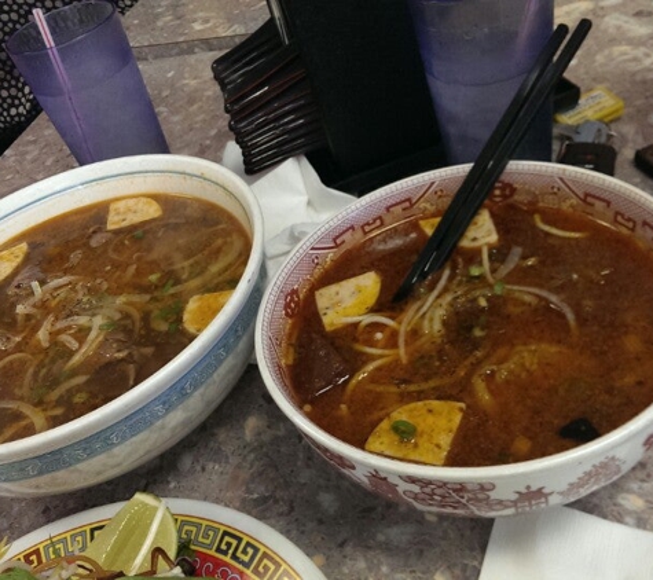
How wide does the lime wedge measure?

3.2 centimeters

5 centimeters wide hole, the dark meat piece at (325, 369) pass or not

Yes

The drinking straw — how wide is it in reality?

0.5 centimeters

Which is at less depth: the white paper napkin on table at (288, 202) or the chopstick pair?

The chopstick pair

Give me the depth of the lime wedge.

49.3 centimeters

